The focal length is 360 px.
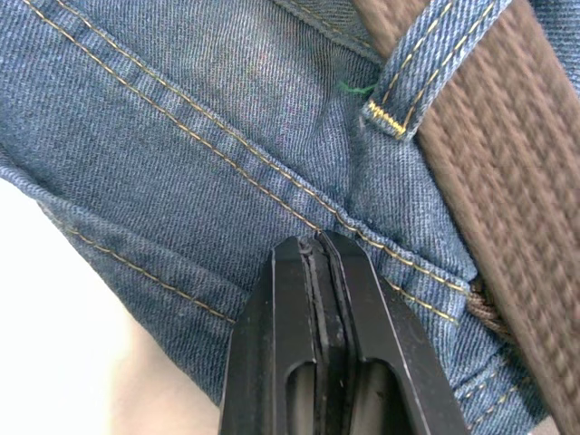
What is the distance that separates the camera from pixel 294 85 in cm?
10.2

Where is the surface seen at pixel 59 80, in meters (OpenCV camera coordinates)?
(-0.063, -0.037, 0.096)

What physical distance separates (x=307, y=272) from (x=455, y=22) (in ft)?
0.215

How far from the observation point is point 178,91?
10.0 cm

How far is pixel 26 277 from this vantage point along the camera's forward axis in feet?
0.317

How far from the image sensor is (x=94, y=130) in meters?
0.098

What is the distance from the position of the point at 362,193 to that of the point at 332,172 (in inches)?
0.41

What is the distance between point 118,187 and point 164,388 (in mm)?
56

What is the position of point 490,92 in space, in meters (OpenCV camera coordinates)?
(0.050, -0.030, 0.087)

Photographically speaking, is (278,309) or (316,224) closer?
(278,309)

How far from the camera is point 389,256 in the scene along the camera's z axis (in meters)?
0.089

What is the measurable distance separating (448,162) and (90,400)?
112 millimetres

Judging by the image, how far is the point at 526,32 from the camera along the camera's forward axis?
87 mm

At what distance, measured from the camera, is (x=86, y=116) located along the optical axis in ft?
0.321

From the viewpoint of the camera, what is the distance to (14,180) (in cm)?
9.4

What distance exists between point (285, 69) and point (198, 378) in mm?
86

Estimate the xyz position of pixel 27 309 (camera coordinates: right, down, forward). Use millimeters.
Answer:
(-71, 26, 96)

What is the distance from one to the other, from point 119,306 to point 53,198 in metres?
0.033

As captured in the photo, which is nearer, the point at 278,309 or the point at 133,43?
the point at 278,309

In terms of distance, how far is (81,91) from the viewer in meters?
0.097
